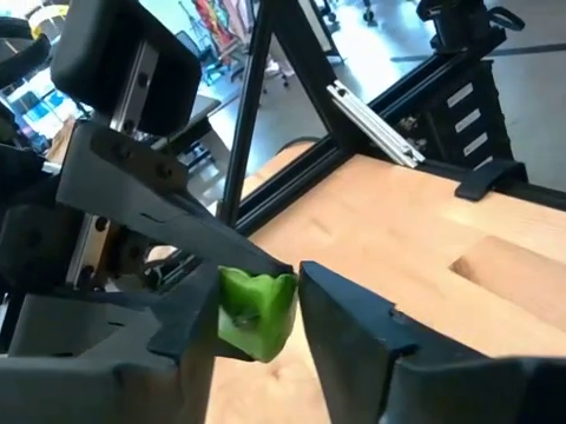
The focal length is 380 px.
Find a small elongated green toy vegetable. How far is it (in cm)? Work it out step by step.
Pixel: (258, 298)
Edges: (251, 354), (259, 276)
Size in the image = √((259 − 251)² + (354 − 276)²) = 78 px
True size ≈ 2.1 cm
Distance from the camera = focal length × true size / size in the image = 380 × 2.1 / 78 = 10.2 cm
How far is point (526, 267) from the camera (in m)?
0.273
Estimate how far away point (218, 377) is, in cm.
36.2
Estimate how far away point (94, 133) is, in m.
0.123
